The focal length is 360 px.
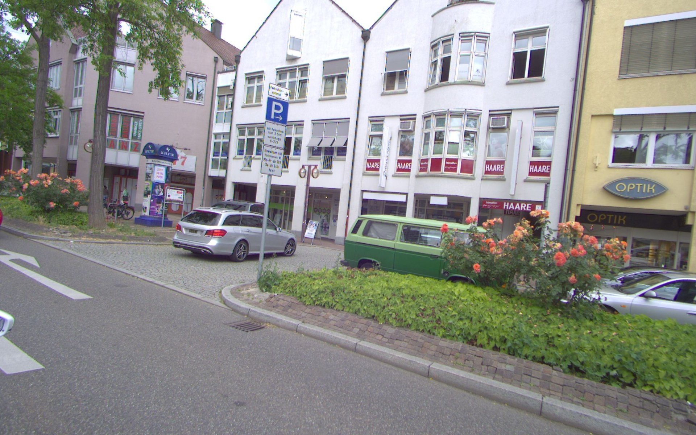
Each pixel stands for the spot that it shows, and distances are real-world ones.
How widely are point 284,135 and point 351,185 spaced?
13237mm

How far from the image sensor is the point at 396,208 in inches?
967

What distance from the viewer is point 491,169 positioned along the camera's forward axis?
16.4 meters

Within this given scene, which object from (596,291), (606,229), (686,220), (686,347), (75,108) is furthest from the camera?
(75,108)

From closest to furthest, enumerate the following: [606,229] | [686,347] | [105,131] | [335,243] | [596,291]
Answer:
[686,347]
[596,291]
[105,131]
[606,229]
[335,243]

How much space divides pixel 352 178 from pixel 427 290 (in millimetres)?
14352

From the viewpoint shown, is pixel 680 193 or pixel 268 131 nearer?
pixel 268 131

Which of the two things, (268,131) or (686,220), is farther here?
(686,220)

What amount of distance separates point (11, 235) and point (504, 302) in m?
13.2

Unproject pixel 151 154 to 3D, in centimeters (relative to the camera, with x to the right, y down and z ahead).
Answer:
(-1012, -357, 1825)

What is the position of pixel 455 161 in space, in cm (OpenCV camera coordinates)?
(497, -295, 1677)

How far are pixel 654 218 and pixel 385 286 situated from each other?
15.3m

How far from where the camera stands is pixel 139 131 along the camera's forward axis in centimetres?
2704

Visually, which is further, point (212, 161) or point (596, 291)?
point (212, 161)

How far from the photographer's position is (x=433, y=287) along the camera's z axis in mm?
6181

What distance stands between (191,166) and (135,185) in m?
5.88

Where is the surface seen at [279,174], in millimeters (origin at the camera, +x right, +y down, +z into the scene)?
(-1293, -940, 6613)

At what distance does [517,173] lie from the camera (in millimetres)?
15271

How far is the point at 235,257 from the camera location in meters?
10.5

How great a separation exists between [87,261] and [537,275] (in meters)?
9.13

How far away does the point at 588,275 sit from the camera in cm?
442

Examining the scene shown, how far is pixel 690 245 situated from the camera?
12791mm

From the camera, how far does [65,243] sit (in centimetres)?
996
